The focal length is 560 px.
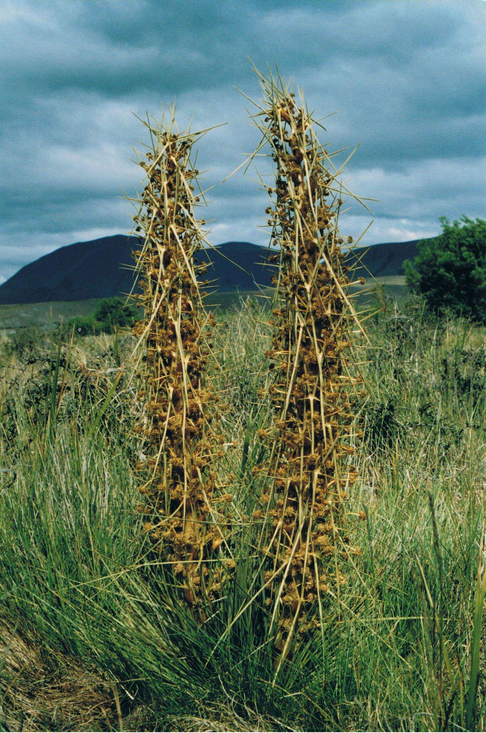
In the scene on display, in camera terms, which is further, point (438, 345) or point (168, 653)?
point (438, 345)

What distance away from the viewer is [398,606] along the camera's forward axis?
7.32 feet

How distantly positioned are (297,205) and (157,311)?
25.6 inches

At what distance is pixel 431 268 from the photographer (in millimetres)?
14672

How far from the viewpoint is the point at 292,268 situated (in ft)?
6.45

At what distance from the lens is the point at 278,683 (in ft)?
6.73

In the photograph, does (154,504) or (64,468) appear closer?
(154,504)

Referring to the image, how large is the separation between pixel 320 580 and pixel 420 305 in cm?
827

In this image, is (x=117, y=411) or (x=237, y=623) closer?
(x=237, y=623)

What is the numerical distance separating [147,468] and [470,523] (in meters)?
1.66

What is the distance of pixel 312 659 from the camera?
2025 mm

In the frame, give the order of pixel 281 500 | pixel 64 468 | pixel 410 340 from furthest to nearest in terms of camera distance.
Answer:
pixel 410 340
pixel 64 468
pixel 281 500

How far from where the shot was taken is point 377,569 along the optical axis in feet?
7.93

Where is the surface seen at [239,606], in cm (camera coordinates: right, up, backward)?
(-1, -90, -212)

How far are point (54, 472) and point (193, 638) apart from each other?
1.40 metres

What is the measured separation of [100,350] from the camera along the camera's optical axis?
6707 mm

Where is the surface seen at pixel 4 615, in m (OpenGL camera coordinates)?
(-1.14, -1.19, -2.70)

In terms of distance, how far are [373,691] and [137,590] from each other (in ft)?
3.18

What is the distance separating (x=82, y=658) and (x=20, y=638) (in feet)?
1.41

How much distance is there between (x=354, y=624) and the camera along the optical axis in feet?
6.95

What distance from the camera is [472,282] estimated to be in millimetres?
14133

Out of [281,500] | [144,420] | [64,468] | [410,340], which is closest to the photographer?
[281,500]

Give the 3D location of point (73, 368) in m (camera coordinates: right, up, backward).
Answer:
(-1.45, -0.02, -4.81)
